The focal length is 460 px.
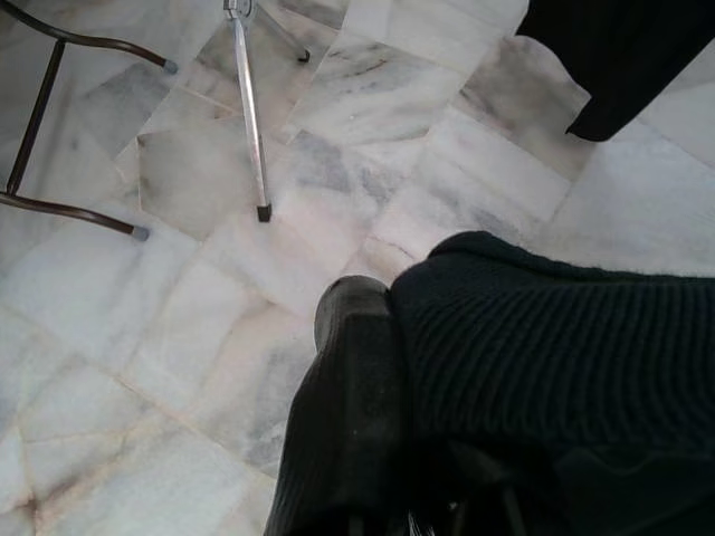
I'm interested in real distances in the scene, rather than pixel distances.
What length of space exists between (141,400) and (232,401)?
0.524ft

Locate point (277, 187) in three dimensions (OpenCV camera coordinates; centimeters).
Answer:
(-16.5, -15.6, 88.6)

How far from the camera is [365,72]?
38.77 inches

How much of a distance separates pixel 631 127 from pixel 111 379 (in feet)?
3.556

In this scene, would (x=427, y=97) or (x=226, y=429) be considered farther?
(x=427, y=97)

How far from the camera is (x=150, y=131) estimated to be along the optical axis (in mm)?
959

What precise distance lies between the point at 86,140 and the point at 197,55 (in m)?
0.314

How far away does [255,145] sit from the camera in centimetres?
77.9

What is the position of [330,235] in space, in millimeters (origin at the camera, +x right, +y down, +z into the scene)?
(-59, -58, 843)

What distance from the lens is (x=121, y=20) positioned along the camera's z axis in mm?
1115

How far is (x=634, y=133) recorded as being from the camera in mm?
884

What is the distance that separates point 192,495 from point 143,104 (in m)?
0.805

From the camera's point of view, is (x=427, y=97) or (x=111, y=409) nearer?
(x=111, y=409)

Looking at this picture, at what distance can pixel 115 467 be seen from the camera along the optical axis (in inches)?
28.43

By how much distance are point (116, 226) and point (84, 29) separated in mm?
638

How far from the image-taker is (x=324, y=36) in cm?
104.2

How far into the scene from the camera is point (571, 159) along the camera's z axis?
867 mm

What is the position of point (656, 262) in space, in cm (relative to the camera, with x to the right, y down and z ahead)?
(52.0, -0.6, 79.1)

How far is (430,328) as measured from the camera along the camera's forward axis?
0.210 ft

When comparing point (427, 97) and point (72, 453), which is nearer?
point (72, 453)

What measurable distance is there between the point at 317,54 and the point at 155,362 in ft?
2.423
